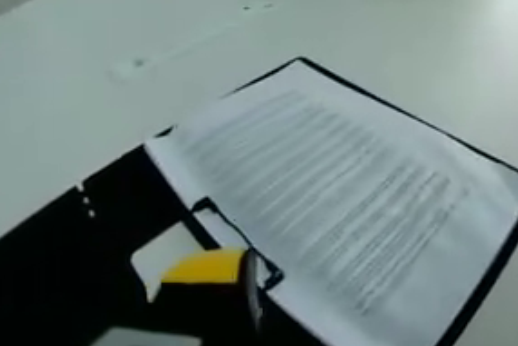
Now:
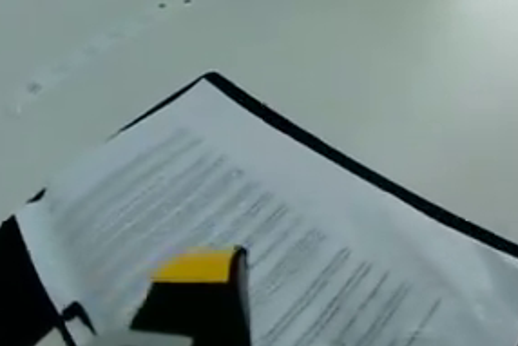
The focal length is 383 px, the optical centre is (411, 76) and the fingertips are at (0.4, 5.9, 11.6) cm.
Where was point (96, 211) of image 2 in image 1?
[228, 137]
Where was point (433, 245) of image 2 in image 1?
[465, 159]
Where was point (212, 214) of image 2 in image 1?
[318, 139]
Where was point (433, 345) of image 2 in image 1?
[466, 211]
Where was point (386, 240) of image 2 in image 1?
[435, 154]
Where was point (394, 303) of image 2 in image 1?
[441, 187]
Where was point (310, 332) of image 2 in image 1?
[388, 202]
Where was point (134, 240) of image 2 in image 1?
[261, 155]
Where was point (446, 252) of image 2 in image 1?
[473, 164]
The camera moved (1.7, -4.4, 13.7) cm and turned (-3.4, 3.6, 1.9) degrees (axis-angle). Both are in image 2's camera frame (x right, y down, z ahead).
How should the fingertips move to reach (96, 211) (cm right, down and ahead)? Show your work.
Same point in image 1: (228, 137)
Lens distortion: too large to triangulate
Estimated depth ~ 17.5 cm
Right of the camera ~ -20.6 cm
Down from the camera ~ 8.8 cm
Offset = (right, down, depth) - fingertips = (-20.6, 8.8, 17.5) - (0.4, 5.9, 11.6) = (-21.0, 2.9, 5.9) cm
Would the fingertips close on that exact spot? no
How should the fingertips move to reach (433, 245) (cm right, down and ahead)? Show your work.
Same point in image 1: (465, 159)
Lens distortion: too large to triangulate
Estimated depth ~ 20.1 cm
Right of the camera ~ 1.2 cm
Down from the camera ~ 9.5 cm
Offset = (right, down, depth) - fingertips = (1.2, 9.5, 20.1) - (0.4, 5.9, 11.6) = (0.8, 3.6, 8.5) cm
Would the fingertips close on that exact spot? no
